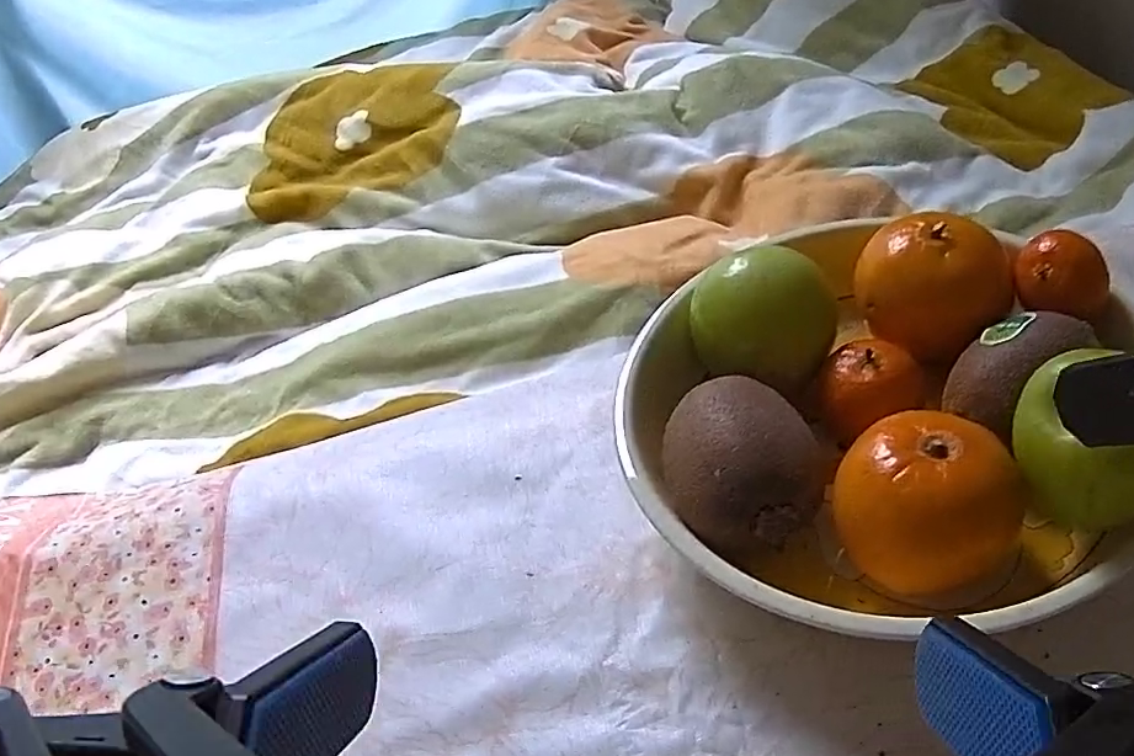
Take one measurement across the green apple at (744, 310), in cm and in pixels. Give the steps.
Real span ≈ 5.3 cm
Endpoints: (690, 298), (835, 330)
Apparent span = sqrt((835 - 690)^2 + (330 - 298)^2) = 148 px
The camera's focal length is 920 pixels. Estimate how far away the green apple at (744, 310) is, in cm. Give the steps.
Depth = focal length * real span / apparent span = 920 * 5.3 / 148 = 32.9 cm
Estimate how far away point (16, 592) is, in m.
0.34
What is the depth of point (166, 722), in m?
0.09
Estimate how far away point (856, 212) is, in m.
0.71
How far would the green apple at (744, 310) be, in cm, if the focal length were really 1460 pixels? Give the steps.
Depth = focal length * real span / apparent span = 1460 * 5.3 / 148 = 52.3 cm
